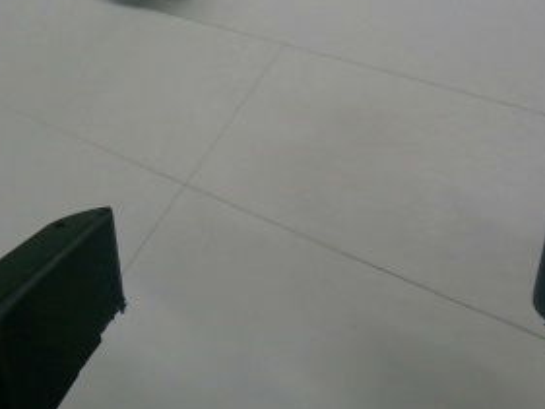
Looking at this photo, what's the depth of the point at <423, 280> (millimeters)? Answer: The photo places the point at <423, 280> at a depth of 153mm.
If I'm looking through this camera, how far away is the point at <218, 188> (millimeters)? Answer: The camera is separated from the point at <218, 188> by 186mm.
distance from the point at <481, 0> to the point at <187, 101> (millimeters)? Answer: As the crow flies, the point at <481, 0> to the point at <187, 101> is 163mm.
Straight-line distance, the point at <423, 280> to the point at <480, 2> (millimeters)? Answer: Measured point to point, the point at <423, 280> and the point at <480, 2> are 157mm apart.
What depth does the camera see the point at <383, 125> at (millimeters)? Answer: Measured from the camera, the point at <383, 125> is 188mm away.
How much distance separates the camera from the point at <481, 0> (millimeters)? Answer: The estimated depth of the point at <481, 0> from the camera is 216mm.
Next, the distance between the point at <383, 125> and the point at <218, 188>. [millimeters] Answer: Straight-line distance, the point at <383, 125> to the point at <218, 188>: 79mm.
